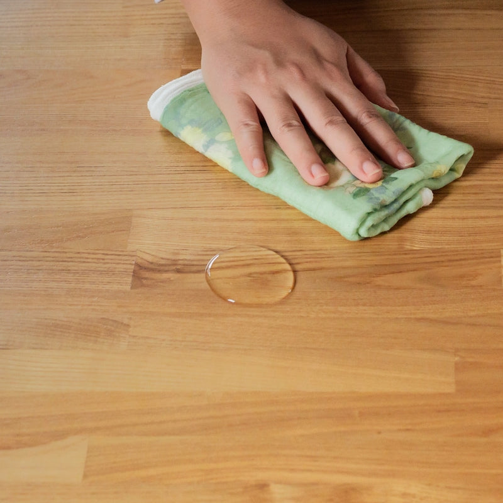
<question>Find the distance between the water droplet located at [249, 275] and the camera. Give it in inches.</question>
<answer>Roughly 25.5 inches.</answer>
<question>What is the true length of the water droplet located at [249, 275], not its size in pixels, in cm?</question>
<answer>Roughly 6.0 centimeters.</answer>
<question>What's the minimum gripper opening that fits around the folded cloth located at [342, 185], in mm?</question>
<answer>Roughly 89 millimeters.</answer>
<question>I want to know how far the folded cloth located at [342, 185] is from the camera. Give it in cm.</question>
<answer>Roughly 66.4 centimeters.</answer>
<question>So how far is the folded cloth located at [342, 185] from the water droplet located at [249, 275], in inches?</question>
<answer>Roughly 3.6 inches.</answer>
